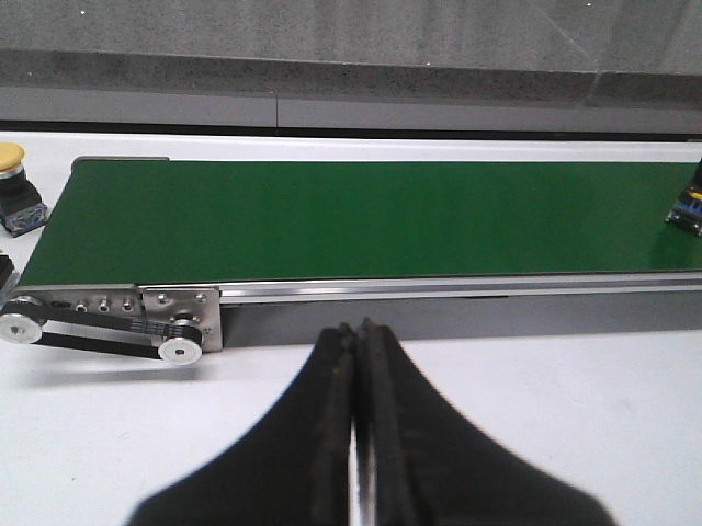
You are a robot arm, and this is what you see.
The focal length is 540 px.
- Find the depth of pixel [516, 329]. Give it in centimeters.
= 44.6
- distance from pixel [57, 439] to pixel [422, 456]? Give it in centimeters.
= 35.5
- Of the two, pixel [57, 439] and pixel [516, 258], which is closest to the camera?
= pixel [57, 439]
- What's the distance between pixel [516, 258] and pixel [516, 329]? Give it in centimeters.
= 7.3
